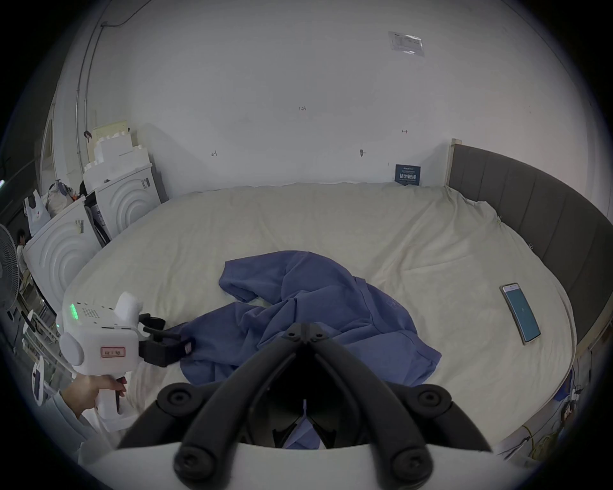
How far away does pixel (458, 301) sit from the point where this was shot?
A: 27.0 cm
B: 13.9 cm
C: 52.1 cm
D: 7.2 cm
A
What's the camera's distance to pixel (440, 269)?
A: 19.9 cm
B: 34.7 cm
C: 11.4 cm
B
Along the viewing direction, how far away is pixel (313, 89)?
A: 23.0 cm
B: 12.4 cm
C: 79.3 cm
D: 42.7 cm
C
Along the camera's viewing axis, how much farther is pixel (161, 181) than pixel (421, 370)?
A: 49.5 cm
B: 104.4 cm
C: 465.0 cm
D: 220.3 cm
B
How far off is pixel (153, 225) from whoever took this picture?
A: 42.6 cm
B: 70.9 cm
B
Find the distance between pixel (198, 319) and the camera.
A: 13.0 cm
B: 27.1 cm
B
